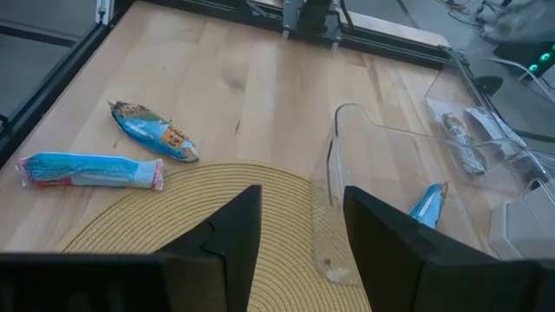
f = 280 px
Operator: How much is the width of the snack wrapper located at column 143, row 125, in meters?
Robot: 0.038 meters
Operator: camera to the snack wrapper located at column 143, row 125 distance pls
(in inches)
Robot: 13.1 inches
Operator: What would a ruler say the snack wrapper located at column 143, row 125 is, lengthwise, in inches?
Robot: 5.1 inches
